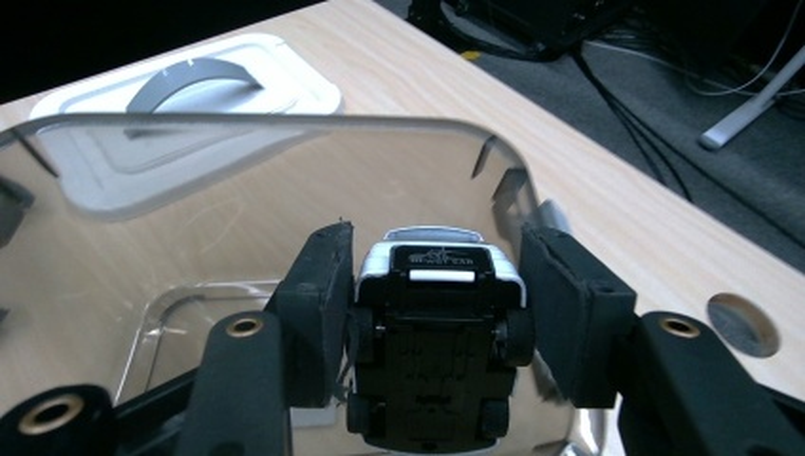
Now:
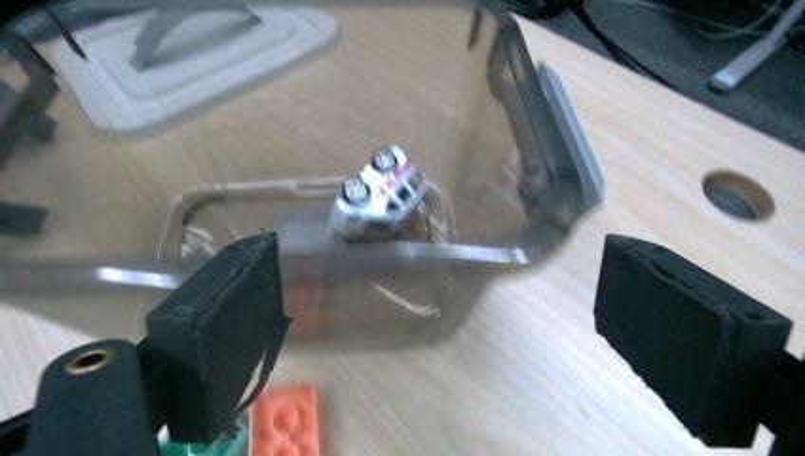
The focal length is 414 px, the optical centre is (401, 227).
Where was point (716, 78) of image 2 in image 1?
[707, 136]
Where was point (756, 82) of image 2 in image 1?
[744, 141]
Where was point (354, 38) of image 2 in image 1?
[356, 113]
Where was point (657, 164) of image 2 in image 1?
[662, 282]
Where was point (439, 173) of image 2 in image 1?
hidden
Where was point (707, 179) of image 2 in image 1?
[711, 300]
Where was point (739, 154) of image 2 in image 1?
[744, 275]
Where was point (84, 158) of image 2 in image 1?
[57, 239]
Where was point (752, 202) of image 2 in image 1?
[756, 328]
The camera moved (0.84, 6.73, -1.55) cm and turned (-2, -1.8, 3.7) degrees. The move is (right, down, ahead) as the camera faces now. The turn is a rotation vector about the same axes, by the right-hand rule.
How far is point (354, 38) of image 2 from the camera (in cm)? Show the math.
Match in image 1: (356, 113)
Lens distortion: small
Without the rotation = (356, 113) rotated by (2, 1.8, -3.7) degrees = (361, 100)
Shift in y = 100 - 38 = 62 px
Pixels from centre = 100 - 227 = -127 px
Depth = (focal length * move down - pixels from centre * move ahead) / shift = (414 * 6.73 - (-127) * (-1.55)) / 62 = (2786.22 - 196.85) / 62 = 2589.37 / 62 = 41.8 cm
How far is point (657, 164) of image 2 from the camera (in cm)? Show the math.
Match in image 1: (662, 282)
Lens distortion: small
Without the rotation = (662, 282) rotated by (2, 1.8, -3.7) degrees = (682, 251)
Shift in y = 251 - 164 = 87 px
Pixels from centre = 251 - 227 = 24 px
Depth = (focal length * move down - pixels from centre * move ahead) / shift = (414 * 6.73 - 24 * (-1.55)) / 87 = (2786.22 - (-37.2)) / 87 = 2823.42 / 87 = 32.5 cm
